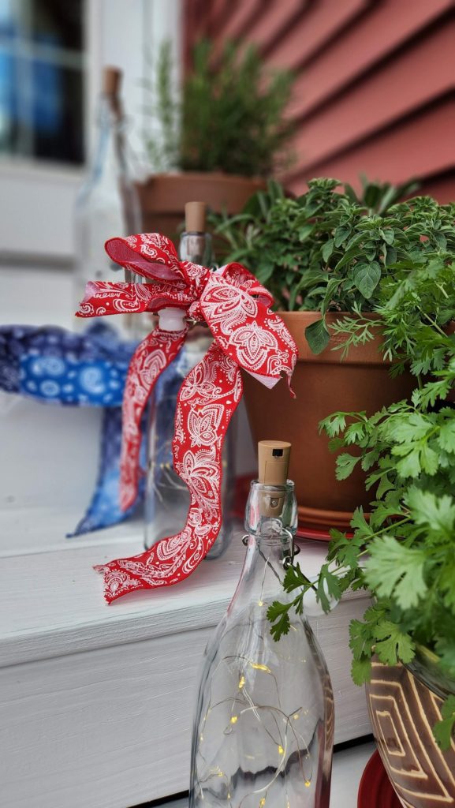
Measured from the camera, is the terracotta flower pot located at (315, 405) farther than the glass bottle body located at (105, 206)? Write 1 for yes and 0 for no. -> 0
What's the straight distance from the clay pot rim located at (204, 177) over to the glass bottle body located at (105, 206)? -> I'd say 15.5 centimetres.
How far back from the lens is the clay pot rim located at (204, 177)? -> 102.0 centimetres from the camera.
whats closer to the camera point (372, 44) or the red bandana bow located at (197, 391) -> The red bandana bow located at (197, 391) is closer to the camera.
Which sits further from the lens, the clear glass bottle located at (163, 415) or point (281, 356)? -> That's the clear glass bottle located at (163, 415).
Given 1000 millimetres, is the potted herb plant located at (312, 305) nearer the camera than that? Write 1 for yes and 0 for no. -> 1
